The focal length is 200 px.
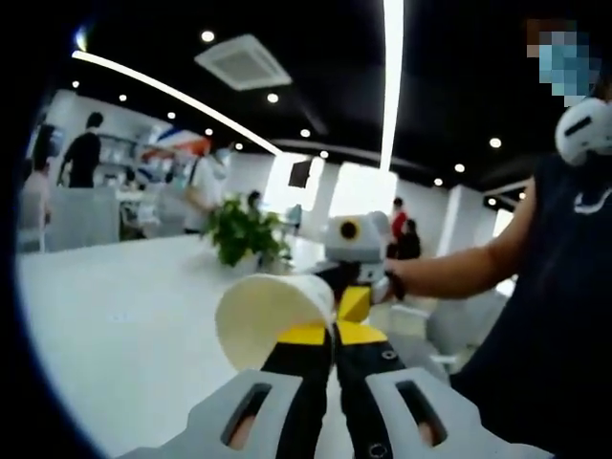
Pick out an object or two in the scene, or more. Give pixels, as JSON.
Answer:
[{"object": "white desk", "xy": [124, 325]}]

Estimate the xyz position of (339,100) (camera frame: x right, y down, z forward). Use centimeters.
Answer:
(20.6, -216.0, 275.8)

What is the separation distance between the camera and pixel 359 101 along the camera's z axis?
2.68 metres

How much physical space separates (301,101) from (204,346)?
361.4 cm

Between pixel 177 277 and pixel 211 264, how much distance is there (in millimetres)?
238

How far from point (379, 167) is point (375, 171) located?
16.5 centimetres

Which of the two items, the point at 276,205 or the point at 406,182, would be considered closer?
the point at 406,182

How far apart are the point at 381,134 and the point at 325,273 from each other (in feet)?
13.81

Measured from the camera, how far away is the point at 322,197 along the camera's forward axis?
580.2cm

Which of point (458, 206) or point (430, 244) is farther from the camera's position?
point (430, 244)

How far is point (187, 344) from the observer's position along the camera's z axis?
340 mm

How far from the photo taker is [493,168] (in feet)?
9.78

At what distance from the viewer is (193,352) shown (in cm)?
32.6

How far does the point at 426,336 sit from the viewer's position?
3.886 feet

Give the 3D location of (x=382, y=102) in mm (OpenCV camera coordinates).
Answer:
(832, -2008, 2535)

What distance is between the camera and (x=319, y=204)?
5825mm

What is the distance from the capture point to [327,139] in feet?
15.27

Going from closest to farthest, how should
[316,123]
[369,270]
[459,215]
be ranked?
[369,270] < [316,123] < [459,215]
